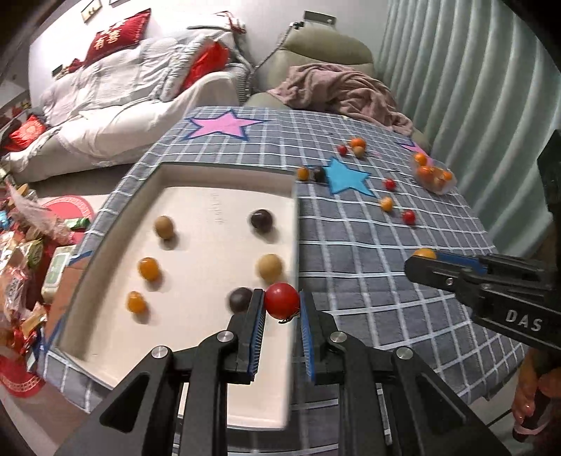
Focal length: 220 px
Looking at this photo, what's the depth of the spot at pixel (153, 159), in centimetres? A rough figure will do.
It's roughly 34 centimetres from the lens.
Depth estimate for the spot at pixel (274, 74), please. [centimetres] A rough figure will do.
Estimated at 112 centimetres.
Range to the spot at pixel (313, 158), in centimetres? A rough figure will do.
Its depth is about 39 centimetres.
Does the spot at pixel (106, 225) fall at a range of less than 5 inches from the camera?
no
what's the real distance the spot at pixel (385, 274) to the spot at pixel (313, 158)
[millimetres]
261 millimetres
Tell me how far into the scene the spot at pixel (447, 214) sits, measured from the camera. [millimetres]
About 350 millimetres from the camera.
